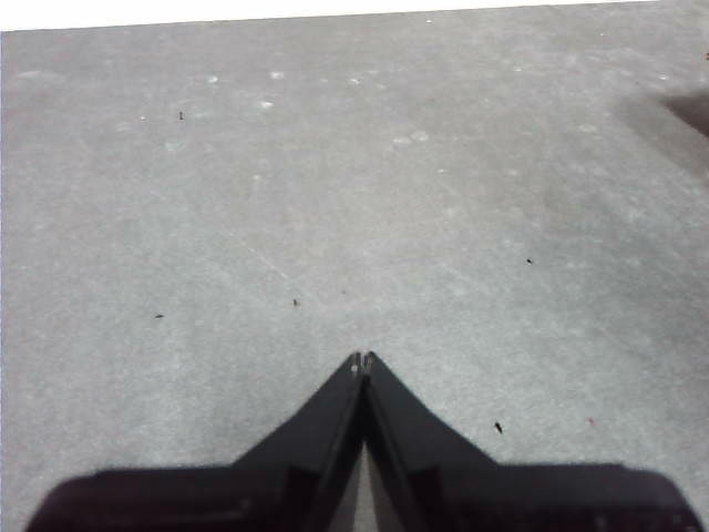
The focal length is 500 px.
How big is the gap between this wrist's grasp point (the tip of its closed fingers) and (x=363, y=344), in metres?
0.128

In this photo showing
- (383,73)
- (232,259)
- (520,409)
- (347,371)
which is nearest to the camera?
(347,371)

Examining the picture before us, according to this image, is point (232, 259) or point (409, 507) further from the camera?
point (232, 259)

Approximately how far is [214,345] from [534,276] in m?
0.187

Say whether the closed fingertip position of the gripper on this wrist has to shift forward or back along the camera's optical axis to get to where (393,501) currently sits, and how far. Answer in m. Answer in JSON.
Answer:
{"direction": "back", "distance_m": 0.047}

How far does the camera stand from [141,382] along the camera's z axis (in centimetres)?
24.0

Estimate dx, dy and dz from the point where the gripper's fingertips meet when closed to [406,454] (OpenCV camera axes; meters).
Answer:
(0.007, 0.003, -0.052)

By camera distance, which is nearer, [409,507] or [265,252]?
[409,507]

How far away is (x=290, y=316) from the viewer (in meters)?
0.273

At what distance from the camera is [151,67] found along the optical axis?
532 mm

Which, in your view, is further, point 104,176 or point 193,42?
point 193,42

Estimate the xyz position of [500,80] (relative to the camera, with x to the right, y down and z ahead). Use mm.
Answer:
(143, -195, 527)

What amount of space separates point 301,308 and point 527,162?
0.762 ft

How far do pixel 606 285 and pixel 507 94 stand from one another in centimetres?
27.3

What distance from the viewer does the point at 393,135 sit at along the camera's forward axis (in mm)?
431

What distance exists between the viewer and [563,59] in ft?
1.888

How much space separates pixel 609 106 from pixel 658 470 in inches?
14.79

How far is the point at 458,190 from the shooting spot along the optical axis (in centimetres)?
37.0

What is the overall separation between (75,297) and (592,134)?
41.3 centimetres

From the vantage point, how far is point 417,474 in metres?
0.070

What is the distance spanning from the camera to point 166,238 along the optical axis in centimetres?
32.0

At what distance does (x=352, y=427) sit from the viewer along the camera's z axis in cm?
10.8

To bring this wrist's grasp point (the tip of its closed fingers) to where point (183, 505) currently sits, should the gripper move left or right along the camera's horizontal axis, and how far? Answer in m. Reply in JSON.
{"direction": "left", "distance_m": 0.018}

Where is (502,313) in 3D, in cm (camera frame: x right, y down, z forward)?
(7.7, 2.6, 27.9)

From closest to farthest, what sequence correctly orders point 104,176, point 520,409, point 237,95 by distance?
1. point 520,409
2. point 104,176
3. point 237,95

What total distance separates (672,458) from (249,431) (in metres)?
0.183

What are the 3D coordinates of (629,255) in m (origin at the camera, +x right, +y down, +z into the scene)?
(0.168, -0.007, 0.318)
